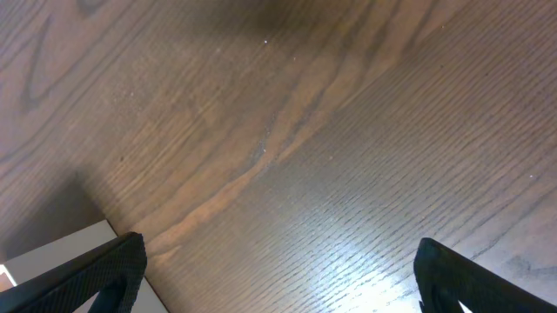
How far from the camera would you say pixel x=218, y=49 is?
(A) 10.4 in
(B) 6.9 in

(A)

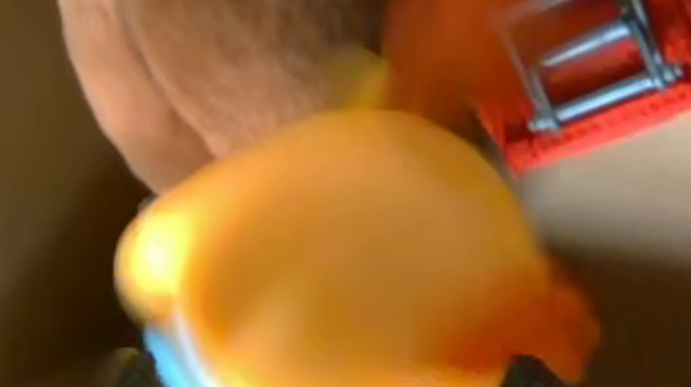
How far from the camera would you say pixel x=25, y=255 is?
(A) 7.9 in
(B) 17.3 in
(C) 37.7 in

(A)

